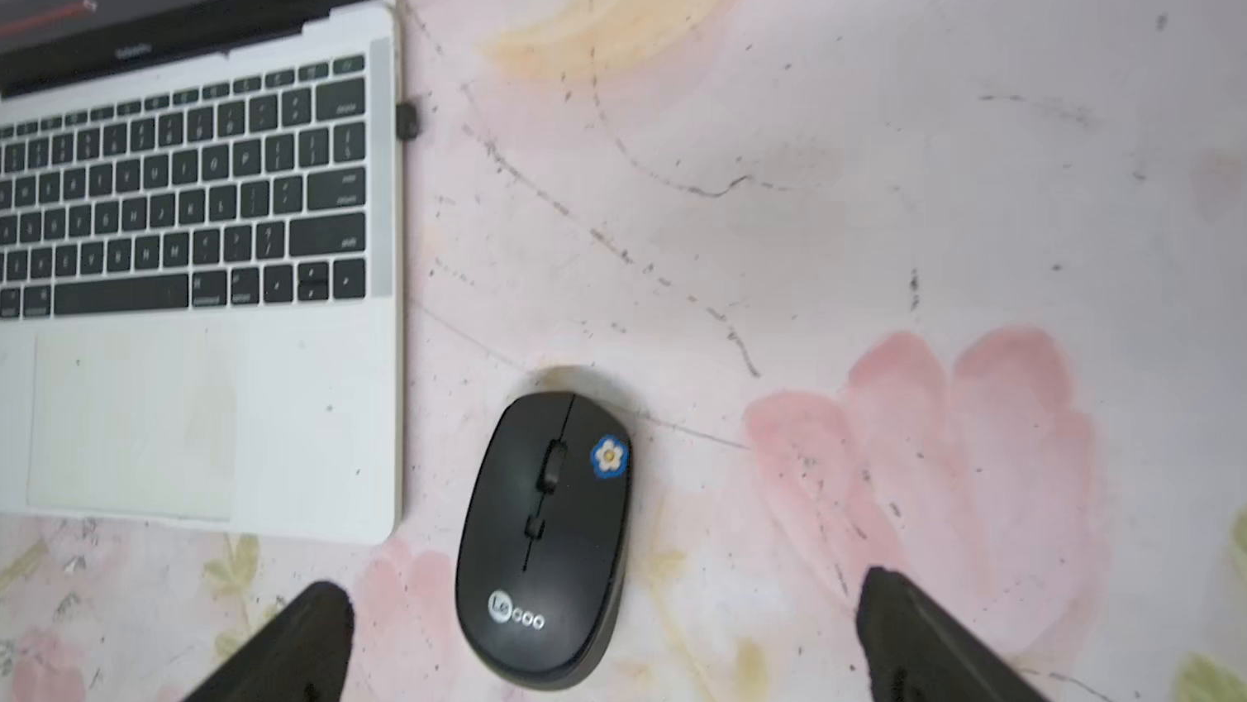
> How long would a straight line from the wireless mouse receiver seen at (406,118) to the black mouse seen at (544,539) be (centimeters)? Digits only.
16.6
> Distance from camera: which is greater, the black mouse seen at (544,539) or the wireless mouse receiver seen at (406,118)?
wireless mouse receiver
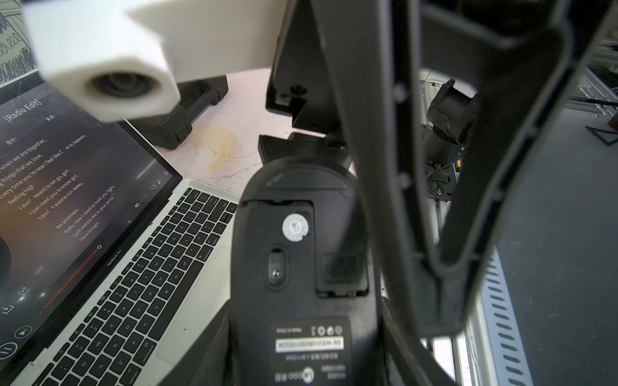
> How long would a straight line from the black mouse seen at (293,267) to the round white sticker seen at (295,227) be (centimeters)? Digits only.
1.4
